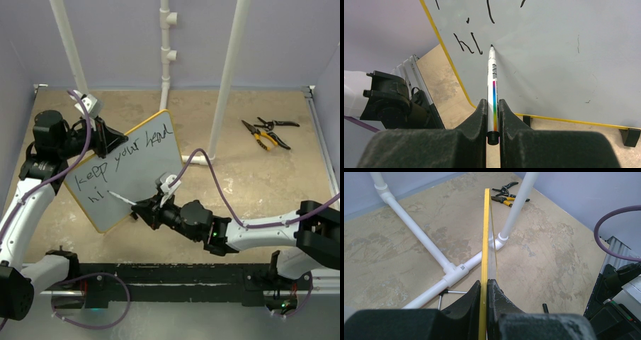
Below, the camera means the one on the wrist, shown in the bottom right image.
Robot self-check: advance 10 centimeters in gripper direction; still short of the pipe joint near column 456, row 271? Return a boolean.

true

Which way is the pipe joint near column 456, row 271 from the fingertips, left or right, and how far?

About 9.3 centimeters left.

